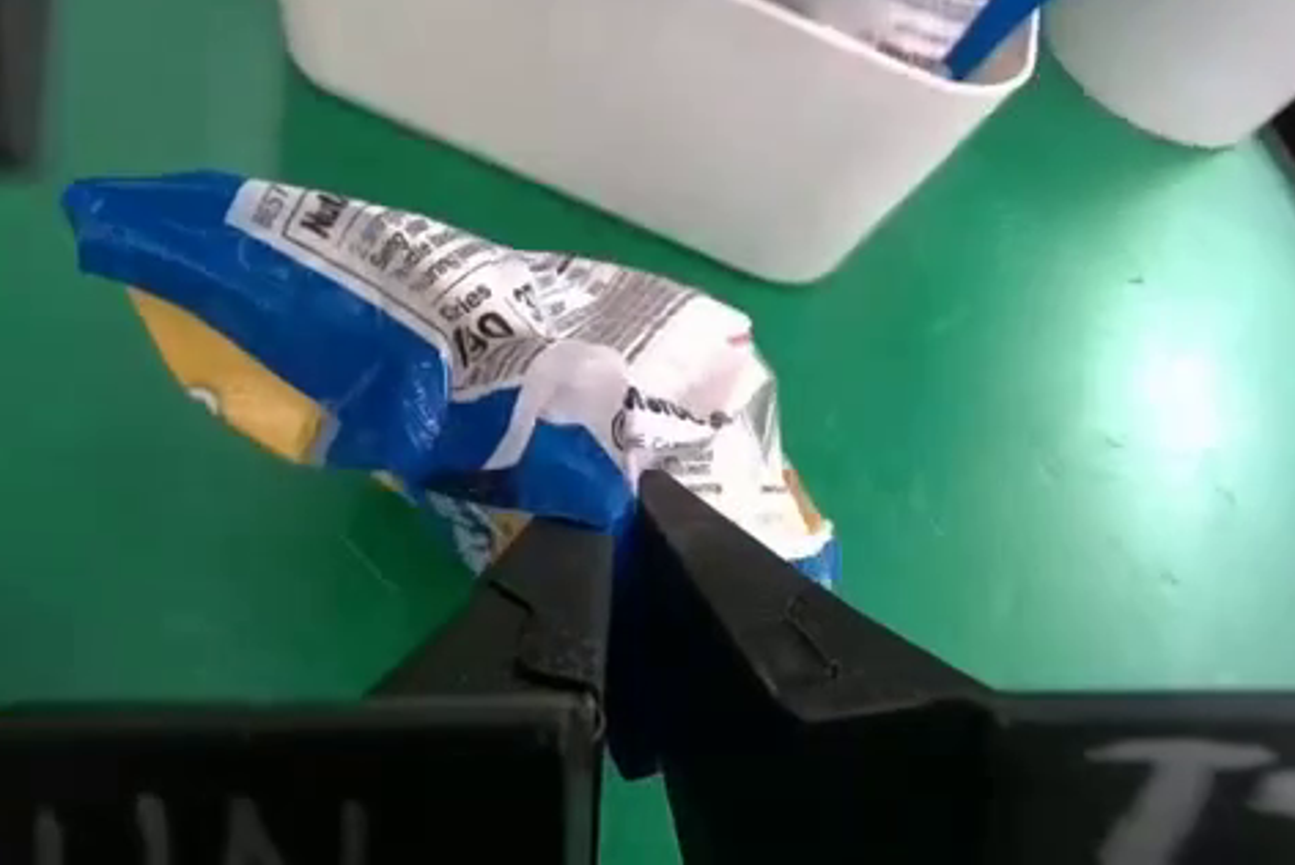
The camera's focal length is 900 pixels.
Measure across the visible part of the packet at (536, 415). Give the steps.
Real span ≈ 9.2 cm
Edges: (141, 313), (797, 482)
Span in pixels = √((797 - 141)² + (482 - 313)²) = 677 px
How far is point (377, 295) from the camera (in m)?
0.113
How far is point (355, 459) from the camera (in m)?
0.110
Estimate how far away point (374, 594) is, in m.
0.184
